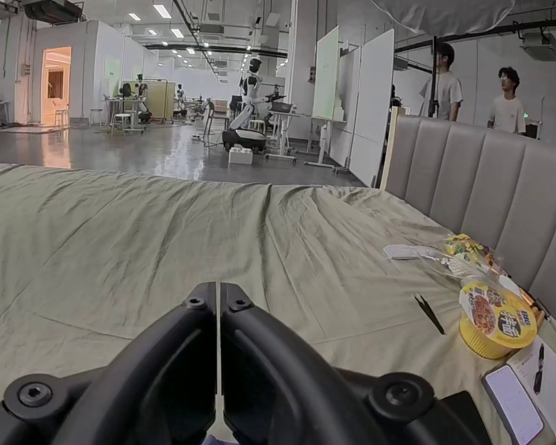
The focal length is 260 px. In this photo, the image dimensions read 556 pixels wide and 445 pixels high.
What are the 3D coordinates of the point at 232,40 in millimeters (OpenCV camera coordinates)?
(-1134, -5274, 6344)

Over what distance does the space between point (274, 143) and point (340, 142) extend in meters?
1.336

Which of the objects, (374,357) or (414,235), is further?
(414,235)

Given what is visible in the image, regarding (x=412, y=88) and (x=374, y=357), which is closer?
(x=374, y=357)

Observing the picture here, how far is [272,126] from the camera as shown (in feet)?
15.289

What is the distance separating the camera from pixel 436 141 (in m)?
0.838

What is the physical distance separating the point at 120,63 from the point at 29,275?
8.041 metres

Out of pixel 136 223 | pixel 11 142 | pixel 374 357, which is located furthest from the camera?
pixel 11 142

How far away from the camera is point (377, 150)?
8.896ft

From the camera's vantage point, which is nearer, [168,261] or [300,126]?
[168,261]

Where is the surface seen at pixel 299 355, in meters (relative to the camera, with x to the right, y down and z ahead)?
(0.007, 0.038, 0.071)

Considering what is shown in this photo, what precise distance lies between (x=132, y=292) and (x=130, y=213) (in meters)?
0.322

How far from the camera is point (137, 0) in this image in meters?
4.754

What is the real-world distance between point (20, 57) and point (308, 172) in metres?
7.916

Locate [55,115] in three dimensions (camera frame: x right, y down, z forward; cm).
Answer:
(-576.4, -262.4, 473.9)

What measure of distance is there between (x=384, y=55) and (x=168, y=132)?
4.714 meters

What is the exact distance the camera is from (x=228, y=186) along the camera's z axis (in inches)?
37.87

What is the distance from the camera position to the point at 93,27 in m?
4.261

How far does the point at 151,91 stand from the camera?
234.99 inches

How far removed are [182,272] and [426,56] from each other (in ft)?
32.991

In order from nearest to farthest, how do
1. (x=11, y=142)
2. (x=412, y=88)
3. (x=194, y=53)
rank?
(x=11, y=142) < (x=194, y=53) < (x=412, y=88)

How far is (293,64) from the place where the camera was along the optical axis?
523.2cm

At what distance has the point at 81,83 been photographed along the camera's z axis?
4.819 metres
